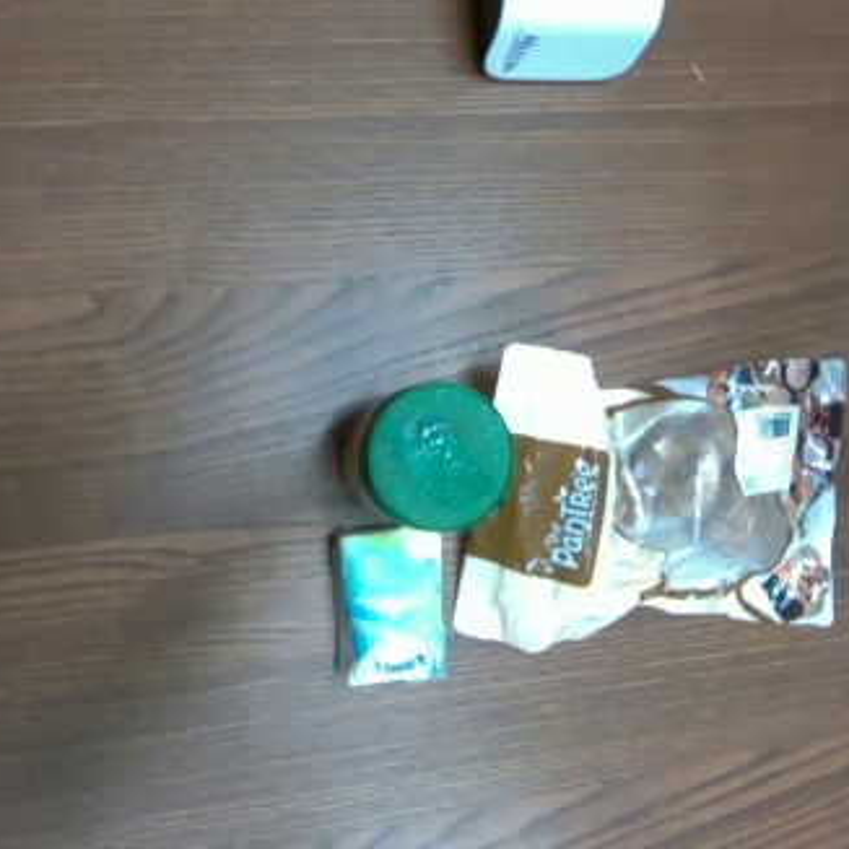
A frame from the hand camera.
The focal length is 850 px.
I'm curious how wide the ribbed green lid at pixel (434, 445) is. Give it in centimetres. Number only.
6.4
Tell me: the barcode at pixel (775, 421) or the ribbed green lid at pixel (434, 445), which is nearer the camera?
ribbed green lid
